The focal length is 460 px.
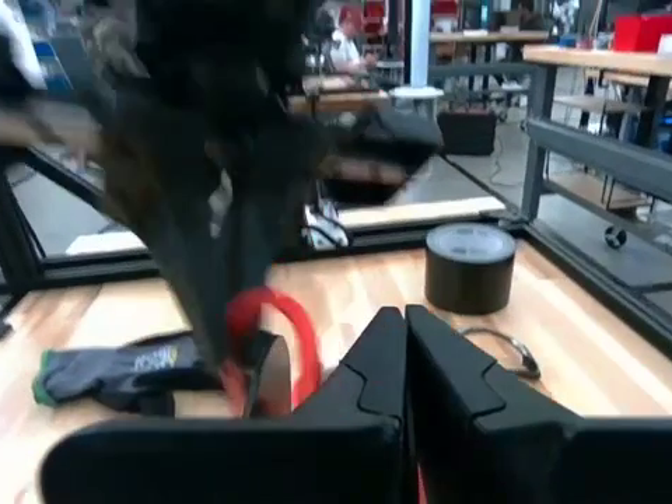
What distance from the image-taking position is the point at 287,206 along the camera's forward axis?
156 mm

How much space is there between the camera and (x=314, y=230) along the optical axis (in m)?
0.70

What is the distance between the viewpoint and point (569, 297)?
0.54 meters

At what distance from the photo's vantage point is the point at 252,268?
5.81 inches

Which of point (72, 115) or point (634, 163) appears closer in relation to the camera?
point (72, 115)

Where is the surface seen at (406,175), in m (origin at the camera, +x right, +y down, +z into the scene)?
(0.032, -0.034, 0.201)

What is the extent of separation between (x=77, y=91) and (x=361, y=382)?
14.0cm

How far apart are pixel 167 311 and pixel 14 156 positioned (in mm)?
440

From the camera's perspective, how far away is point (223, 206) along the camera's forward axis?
0.15 metres

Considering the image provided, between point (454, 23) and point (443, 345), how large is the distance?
528.0cm

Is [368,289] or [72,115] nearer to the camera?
[72,115]

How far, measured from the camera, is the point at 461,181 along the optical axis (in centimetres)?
334.8

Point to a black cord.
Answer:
(499, 349)

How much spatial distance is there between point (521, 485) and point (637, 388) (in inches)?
17.74

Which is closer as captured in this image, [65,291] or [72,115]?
[72,115]

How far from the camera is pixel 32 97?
0.465ft

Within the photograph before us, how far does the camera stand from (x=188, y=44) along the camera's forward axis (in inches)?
5.97

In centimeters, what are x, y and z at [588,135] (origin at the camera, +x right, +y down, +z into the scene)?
(96.0, -44.4, 165.3)
